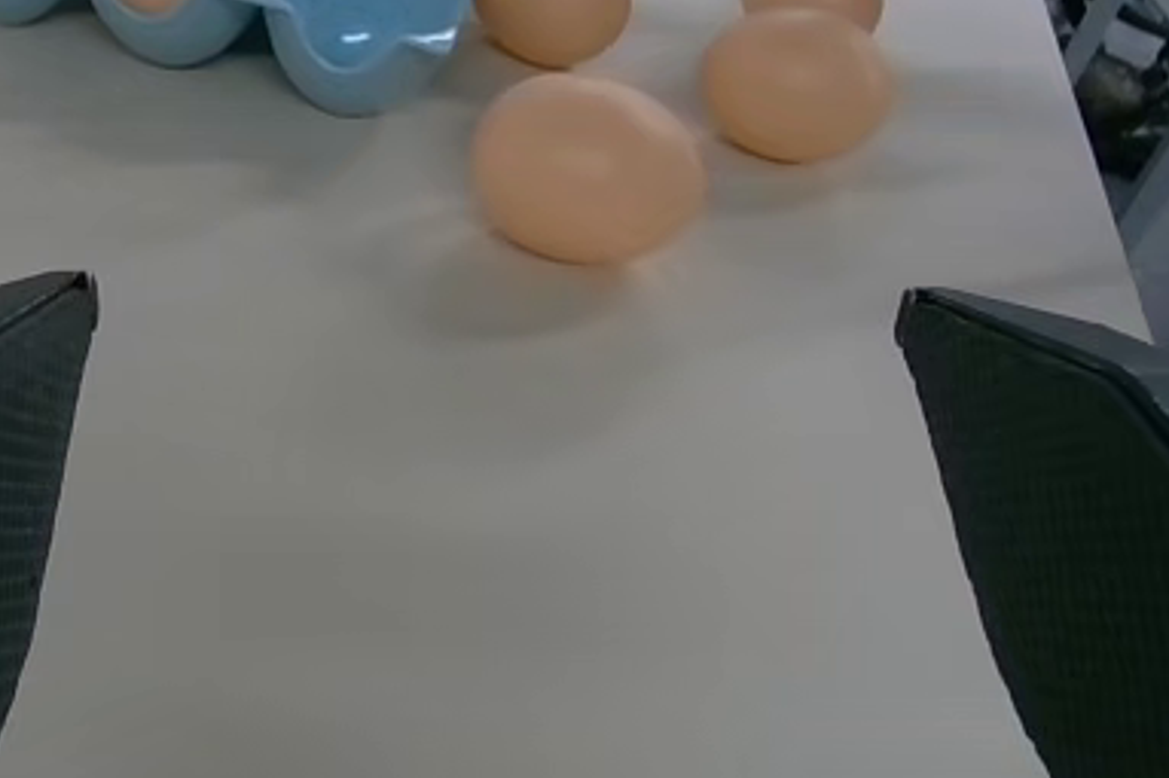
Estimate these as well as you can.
The egg located at (587, 175) width (centimeters)?
4.8 centimetres, roughly.
